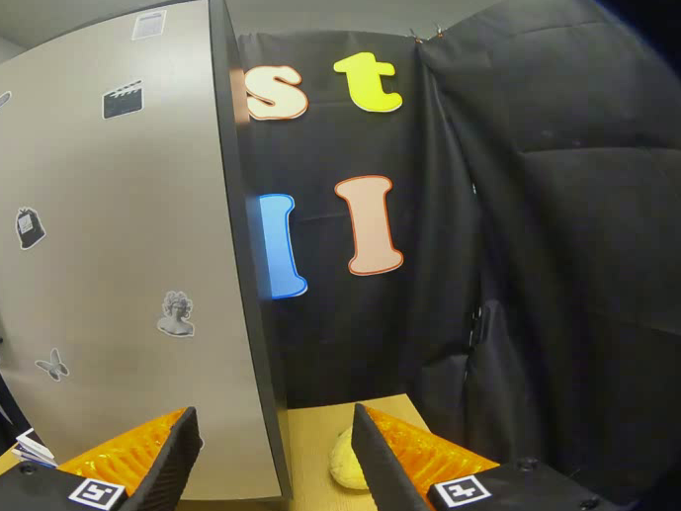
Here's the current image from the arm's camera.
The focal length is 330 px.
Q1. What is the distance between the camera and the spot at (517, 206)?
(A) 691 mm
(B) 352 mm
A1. A

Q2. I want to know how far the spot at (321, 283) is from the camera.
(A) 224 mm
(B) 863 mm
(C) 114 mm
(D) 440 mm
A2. B

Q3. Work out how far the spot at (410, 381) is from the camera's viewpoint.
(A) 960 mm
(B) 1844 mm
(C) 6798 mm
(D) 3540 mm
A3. A

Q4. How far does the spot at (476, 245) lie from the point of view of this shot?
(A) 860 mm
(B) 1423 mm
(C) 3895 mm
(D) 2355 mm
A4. A

